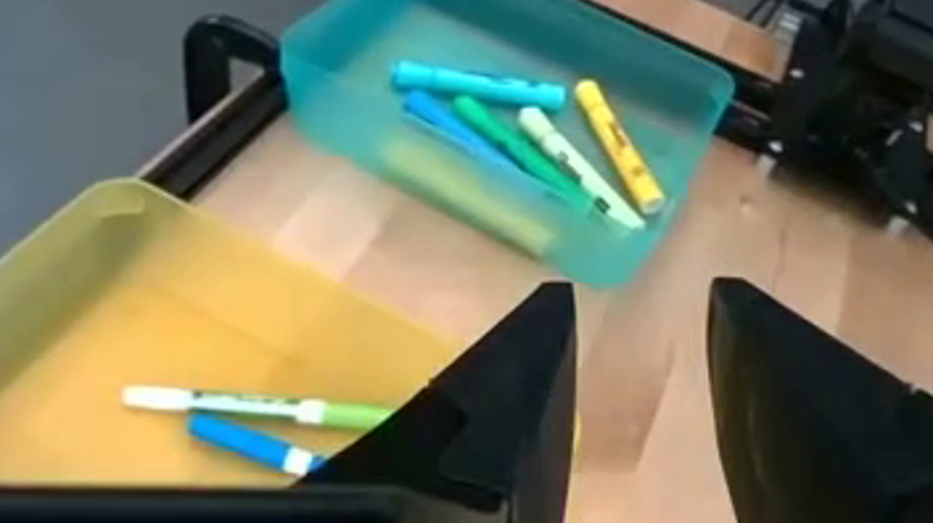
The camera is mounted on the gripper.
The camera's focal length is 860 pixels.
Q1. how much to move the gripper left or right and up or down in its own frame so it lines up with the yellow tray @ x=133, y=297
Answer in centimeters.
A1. 23.4 cm to the left, then 15.3 cm down.

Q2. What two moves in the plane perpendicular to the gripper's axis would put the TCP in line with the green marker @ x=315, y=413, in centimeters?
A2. 13.2 cm to the left, then 19.2 cm down.

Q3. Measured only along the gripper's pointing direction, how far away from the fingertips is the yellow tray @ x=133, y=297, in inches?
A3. About 11.5 in.

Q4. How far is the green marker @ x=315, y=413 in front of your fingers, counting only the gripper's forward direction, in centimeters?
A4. About 24.9 cm.

